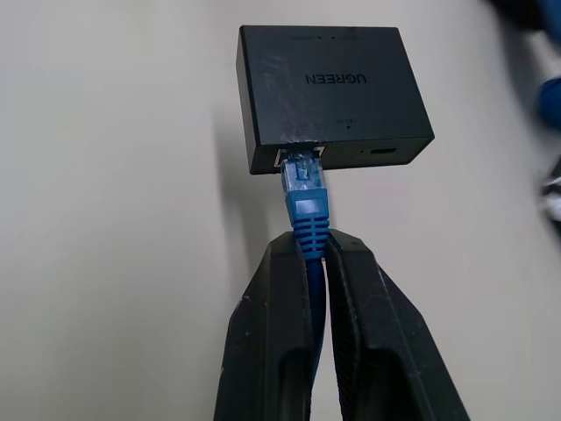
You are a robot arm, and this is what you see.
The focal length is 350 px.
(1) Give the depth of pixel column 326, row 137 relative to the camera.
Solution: 100 millimeters.
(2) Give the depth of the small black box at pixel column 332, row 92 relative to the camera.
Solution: 104 millimeters.
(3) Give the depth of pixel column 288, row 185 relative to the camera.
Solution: 98 millimeters.
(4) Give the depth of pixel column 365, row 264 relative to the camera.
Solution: 75 millimeters.
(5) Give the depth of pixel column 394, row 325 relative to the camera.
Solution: 62 millimeters.
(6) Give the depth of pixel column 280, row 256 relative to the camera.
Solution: 77 millimeters.
